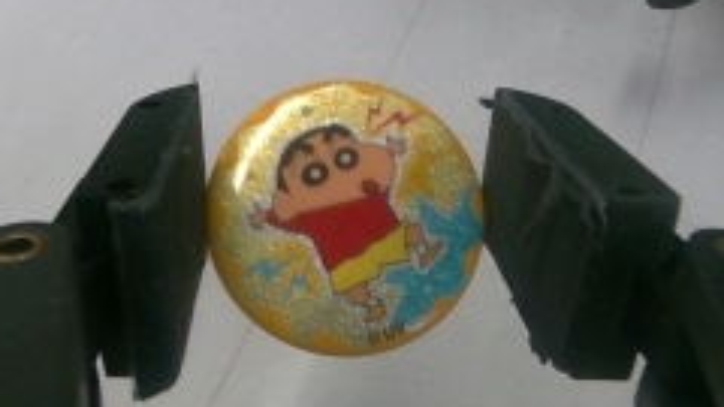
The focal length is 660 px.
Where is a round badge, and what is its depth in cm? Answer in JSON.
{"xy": [342, 185], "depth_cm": 9.4}
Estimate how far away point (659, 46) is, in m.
0.252
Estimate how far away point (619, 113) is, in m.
0.235
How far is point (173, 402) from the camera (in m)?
0.177
